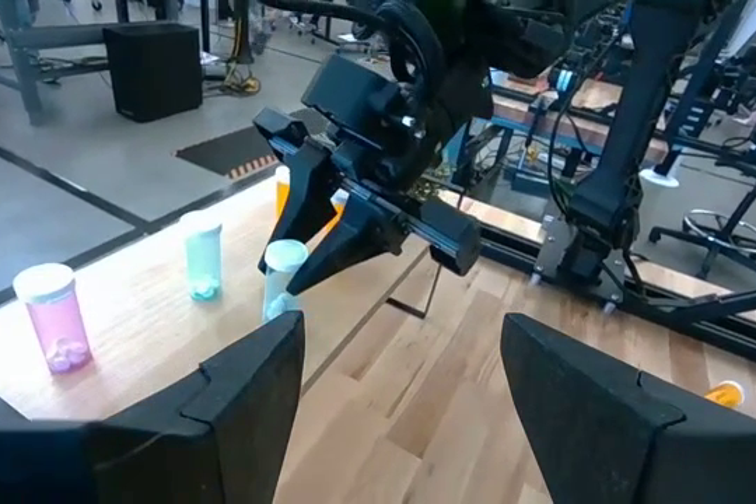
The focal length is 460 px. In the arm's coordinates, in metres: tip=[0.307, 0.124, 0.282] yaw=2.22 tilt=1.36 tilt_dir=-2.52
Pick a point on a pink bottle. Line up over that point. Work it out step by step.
Pink bottle: at (46, 280)
Spot straight below the gripper: below the image
Gap right in the image ≈ -0.169 m
Gap up in the image ≈ 0.105 m
Image right, in the arm's axes = (cos(yaw), sin(yaw)) = (cos(2.22), sin(2.22)) = (-0.605, 0.797)
Image up, in the arm's axes = (-sin(yaw), cos(yaw)) = (-0.797, -0.605)
Move = gap right × image right + gap up × image up = -0.169 × (-0.605, 0.797) + 0.105 × (-0.797, -0.605) = (0.019, -0.198) m
New position = tip + move = (0.307, 0.124) + (0.019, -0.198) = (0.326, -0.074) m
Length of the move = √(0.019² + (-0.198)²) = 0.199 m
Lined up before the move (within 0.02 m)? 0.199 ≥ 0.02, so no
